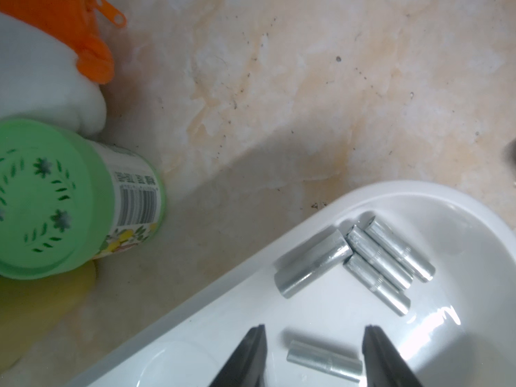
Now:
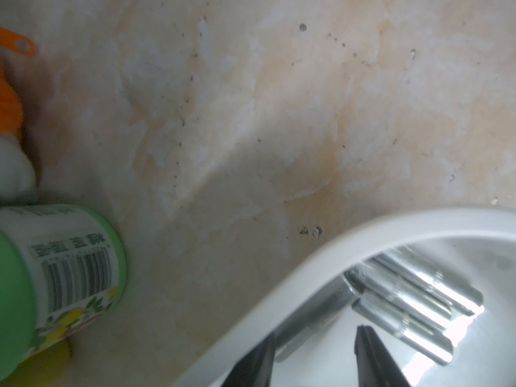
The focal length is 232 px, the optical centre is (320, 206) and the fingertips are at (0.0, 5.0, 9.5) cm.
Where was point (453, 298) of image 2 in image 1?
[415, 267]
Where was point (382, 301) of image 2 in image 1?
[366, 263]
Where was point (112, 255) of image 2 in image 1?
[158, 197]
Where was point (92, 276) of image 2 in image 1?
[145, 209]
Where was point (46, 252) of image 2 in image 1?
[123, 179]
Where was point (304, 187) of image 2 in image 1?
[320, 173]
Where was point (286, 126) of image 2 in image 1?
[314, 125]
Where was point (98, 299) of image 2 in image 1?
[143, 228]
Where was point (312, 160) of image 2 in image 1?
[329, 154]
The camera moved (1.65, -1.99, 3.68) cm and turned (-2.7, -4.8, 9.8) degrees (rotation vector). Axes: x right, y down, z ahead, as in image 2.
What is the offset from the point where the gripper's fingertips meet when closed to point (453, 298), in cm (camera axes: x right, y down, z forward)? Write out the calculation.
Match in image 1: (415, 267)
Lens distortion: small
Without the rotation = (415, 267) rotated by (2.7, 4.8, -9.8) degrees = (446, 239)
Disparity in y = 239 - 298 = -59 px
Pixels from centre = 239 - 206 = 33 px
Depth = (focal length * move down - pixels from centre * move ahead) / disparity = (232 * (-1.99) - 33 * 3.68) / (-59) = (-461.68 - 121.44) / (-59) = -583.12 / (-59) = 9.9 cm
Right of the camera ≈ 5.7 cm
Down from the camera ≈ 3.7 cm
Offset = (right, down, depth) - fingertips = (5.7, 3.7, 9.9) - (0.0, 5.0, 9.5) = (5.7, -1.3, 0.4) cm
Between the fingers? no
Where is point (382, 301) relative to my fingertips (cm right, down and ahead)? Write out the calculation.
Match in image 1: (366, 263)
Lens distortion: small
Without the rotation = (366, 263) rotated by (2.7, 4.8, -9.8) degrees = (394, 242)
Disparity in y = 242 - 301 = -59 px
Pixels from centre = 242 - 206 = 36 px
Depth = (focal length * move down - pixels from centre * move ahead) / disparity = (232 * (-1.99) - 36 * 3.68) / (-59) = (-461.68 - 132.48) / (-59) = -594.16 / (-59) = 10.1 cm
Right of the camera ≈ 2.7 cm
Down from the camera ≈ 3.9 cm
Offset = (right, down, depth) - fingertips = (2.7, 3.9, 10.1) - (0.0, 5.0, 9.5) = (2.7, -1.1, 0.6) cm
Between the fingers? maybe
